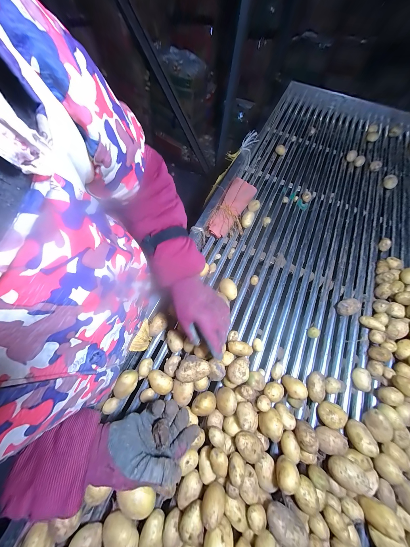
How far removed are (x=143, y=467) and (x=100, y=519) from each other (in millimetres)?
219

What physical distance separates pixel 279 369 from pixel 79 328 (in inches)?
16.38

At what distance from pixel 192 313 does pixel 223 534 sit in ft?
1.135

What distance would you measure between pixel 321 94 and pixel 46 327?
55.03 inches

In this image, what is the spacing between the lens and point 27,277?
0.112 m

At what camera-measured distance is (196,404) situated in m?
0.356

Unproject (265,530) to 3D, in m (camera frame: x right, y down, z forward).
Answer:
(0.097, 0.417, 0.287)

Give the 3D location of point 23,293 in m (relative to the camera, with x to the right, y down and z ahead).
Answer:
(-0.115, 0.013, 0.112)

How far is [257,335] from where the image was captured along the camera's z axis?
0.462 metres

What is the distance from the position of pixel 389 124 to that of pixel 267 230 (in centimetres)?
93.9

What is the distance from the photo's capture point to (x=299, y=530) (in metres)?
0.278

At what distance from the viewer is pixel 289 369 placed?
43.3 cm

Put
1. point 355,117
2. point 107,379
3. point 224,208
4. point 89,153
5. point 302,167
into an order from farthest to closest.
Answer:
point 355,117, point 302,167, point 224,208, point 107,379, point 89,153

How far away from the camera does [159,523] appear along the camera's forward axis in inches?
12.05

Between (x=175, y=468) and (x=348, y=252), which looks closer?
(x=175, y=468)

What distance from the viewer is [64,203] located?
0.135 meters

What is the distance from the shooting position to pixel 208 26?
5.618ft

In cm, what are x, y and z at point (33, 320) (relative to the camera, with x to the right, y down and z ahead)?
(-11.7, 3.2, 12.1)

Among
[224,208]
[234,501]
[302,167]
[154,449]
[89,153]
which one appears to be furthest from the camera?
[302,167]

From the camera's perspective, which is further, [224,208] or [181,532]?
[224,208]

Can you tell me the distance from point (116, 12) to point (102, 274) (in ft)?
7.194

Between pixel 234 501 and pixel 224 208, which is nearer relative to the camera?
pixel 234 501

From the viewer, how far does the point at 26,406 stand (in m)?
0.137
